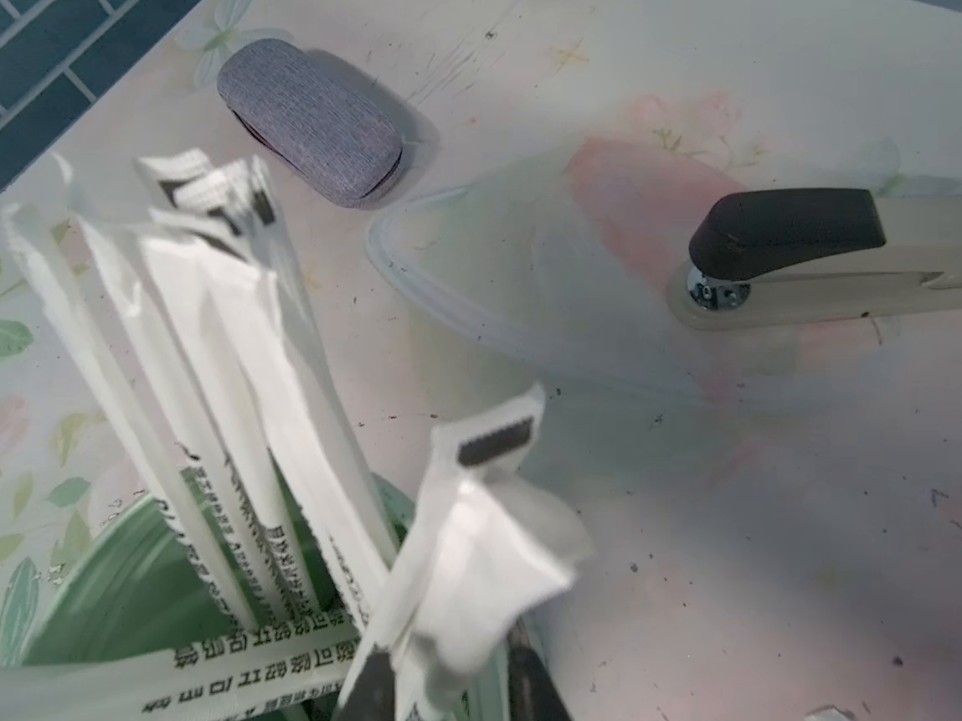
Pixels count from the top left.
Q1. Measuring how far the grey pouch at (311,126) is from the stapler at (877,254), with the tape's end hooked on the grey pouch at (311,126), which way does the tape run across the photo: right or left?
A1. right

Q2. If the mint-green cup at (147,614) tows the stapler at (877,254) behind it, which way is the pair heading in the image, right or left?
A2. left

Q3. A robot must reject the incorrect claim about distance to the camera. Which does it reject: the mint-green cup at (147,614) is nearer or the grey pouch at (311,126) is nearer?
A3. the grey pouch is nearer

Q4. Which of the stapler at (877,254) or the mint-green cup at (147,614) leaves more empty space between itself and the bottom of the image?
A4. the stapler

